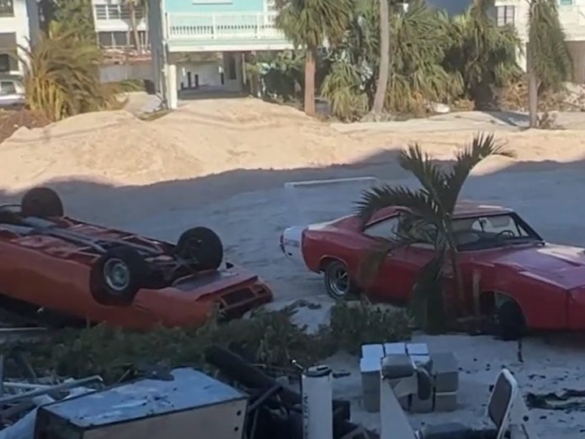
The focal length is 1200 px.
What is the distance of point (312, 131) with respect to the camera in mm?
25644

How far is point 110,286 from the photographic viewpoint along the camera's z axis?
1116 centimetres

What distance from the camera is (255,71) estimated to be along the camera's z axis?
4050 cm

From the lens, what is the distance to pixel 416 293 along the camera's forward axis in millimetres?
10224

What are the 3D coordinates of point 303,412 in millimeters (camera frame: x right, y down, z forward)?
(61, 1068, 6658)

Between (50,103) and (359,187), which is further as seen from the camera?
(50,103)

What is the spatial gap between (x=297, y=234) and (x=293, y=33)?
20965 millimetres

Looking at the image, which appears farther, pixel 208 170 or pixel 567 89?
pixel 567 89

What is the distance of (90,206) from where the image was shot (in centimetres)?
1953

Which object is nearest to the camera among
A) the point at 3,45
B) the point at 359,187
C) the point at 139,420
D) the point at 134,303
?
the point at 139,420

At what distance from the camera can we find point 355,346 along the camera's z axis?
9.49m

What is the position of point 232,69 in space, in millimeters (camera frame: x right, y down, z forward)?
(-2316, -5968, 48694)

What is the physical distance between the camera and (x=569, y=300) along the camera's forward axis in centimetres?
932

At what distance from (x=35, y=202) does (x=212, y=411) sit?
8.22 metres

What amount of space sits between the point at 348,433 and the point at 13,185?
1560 centimetres

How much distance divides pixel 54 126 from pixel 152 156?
4515 mm

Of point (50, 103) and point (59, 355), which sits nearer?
point (59, 355)

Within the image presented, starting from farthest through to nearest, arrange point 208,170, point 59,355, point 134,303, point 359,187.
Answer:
point 208,170 → point 359,187 → point 134,303 → point 59,355

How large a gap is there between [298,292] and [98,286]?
7.71 ft

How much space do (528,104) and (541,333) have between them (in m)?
26.2

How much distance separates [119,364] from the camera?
8.44 metres

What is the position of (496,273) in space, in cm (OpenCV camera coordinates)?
(172, 45, 1000)

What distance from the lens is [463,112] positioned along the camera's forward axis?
37274 millimetres
